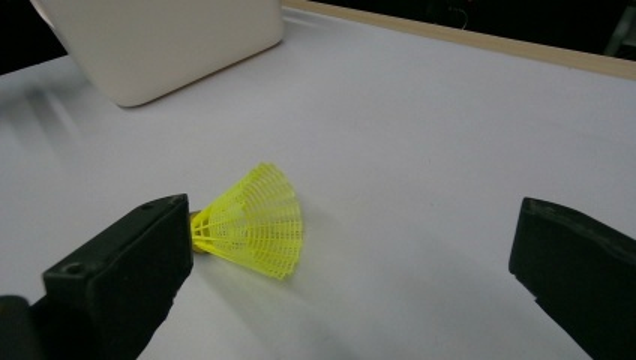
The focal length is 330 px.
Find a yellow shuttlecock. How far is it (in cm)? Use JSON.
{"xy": [237, 234], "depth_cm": 16.5}
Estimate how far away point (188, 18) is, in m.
0.347
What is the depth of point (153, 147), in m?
0.307
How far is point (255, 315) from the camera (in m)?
0.177
